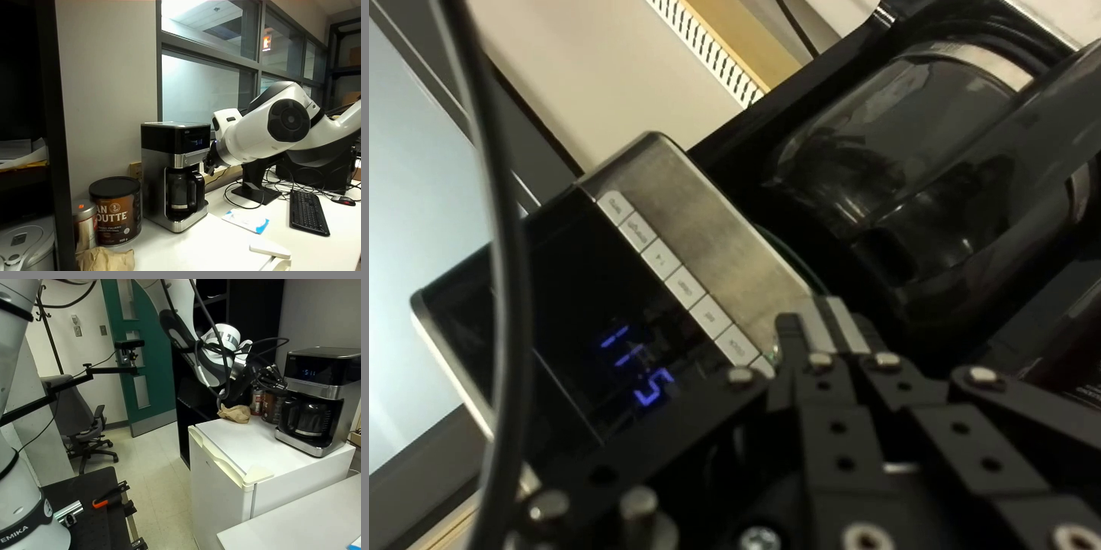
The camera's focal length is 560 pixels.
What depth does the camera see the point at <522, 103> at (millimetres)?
Approximately 618 millimetres
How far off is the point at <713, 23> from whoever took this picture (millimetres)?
Approximately 564 millimetres
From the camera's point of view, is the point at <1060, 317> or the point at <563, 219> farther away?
The point at <1060, 317>
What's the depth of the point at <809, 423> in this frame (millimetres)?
Approximately 100 millimetres
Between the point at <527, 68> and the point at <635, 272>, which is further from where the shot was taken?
The point at <527, 68>
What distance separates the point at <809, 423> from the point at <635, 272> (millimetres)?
Approximately 144 millimetres
